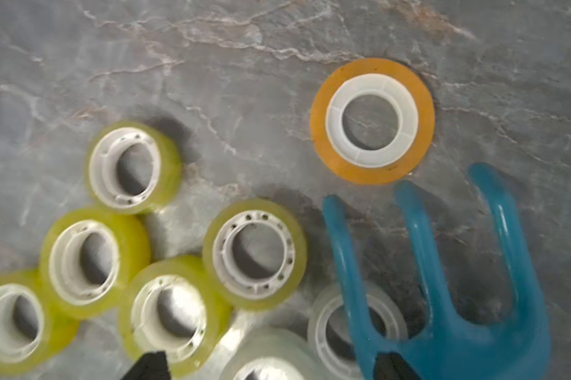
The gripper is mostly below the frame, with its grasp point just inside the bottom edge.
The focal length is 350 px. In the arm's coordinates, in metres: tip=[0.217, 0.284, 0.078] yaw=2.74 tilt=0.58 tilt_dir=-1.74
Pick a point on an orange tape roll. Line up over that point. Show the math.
Orange tape roll: pixel (383, 78)
Going straight down, the gripper lands at: (290, 310)
Gap right in the image ≈ 0.042 m
Gap up in the image ≈ 0.100 m
Image right, in the arm's axes = (cos(yaw), sin(yaw)) = (cos(2.74), sin(2.74)) = (-0.920, 0.391)
Image up, in the arm's axes = (-sin(yaw), cos(yaw)) = (-0.391, -0.920)
Move = gap right × image right + gap up × image up = 0.042 × (-0.920, 0.391) + 0.100 × (-0.391, -0.920) = (-0.078, -0.076) m
New position = tip + move = (0.217, 0.284) + (-0.078, -0.076) = (0.139, 0.208) m
Distance to move = √((-0.078)² + (-0.076)²) = 0.109 m
Lined up before moving (within 0.02 m)? 0.109 ≥ 0.02, so no
